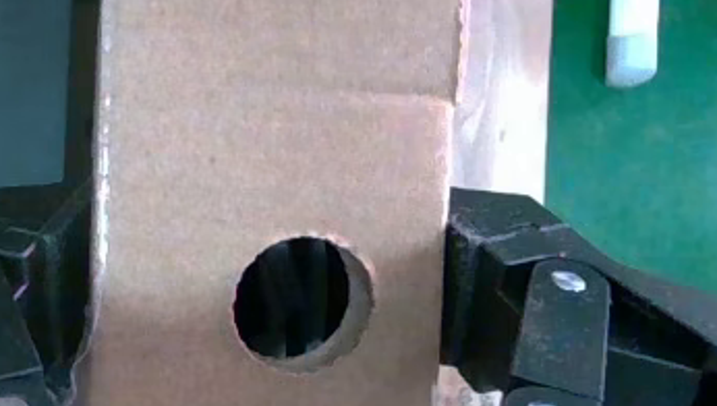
Input: Can you tell me which is farther away, point 709,11 or point 224,369?
Output: point 709,11
Input: Can you tell me which is farther away, point 342,396 or point 626,106?
Output: point 626,106
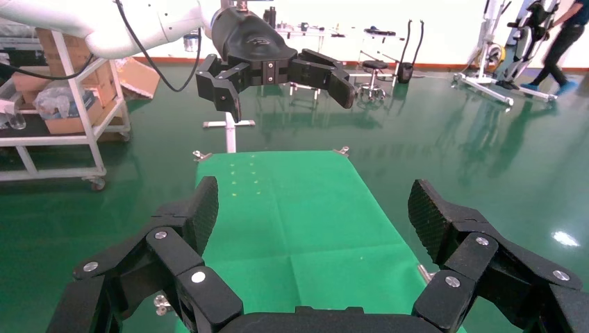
Input: Can you tell me which is farther away, point 396,239 or point 405,232?
Output: point 405,232
Input: Can you tell me which is farther away, point 528,133 or point 504,211?
Output: point 528,133
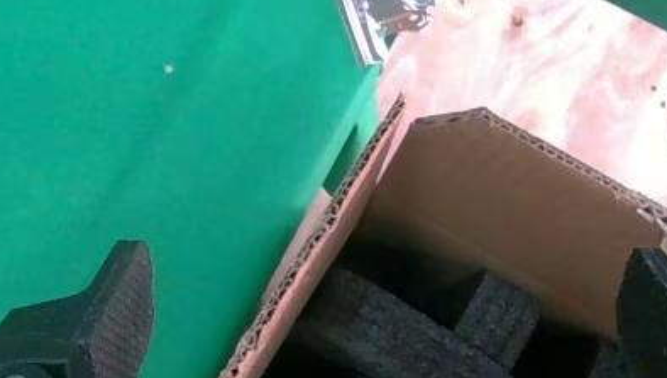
Input: Can you tell me which is farther away, point 513,312 or point 166,122?
Output: point 166,122
